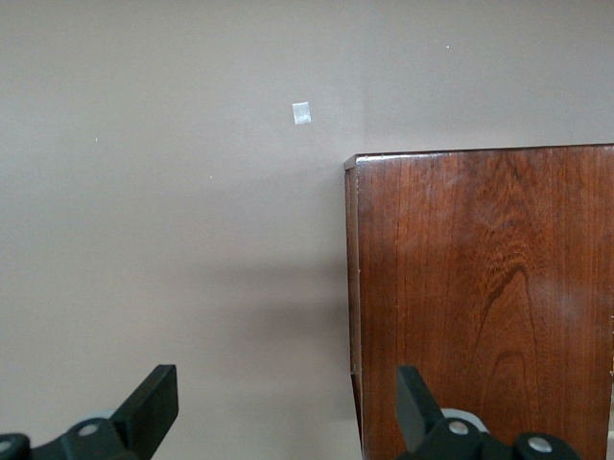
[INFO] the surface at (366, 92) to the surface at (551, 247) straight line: 0.323 m
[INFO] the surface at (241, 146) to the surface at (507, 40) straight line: 0.411 m
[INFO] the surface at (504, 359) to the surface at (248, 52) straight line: 0.509 m
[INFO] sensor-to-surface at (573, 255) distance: 0.357 m
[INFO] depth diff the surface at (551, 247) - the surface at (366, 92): -0.182 m
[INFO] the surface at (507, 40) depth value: 0.523 m
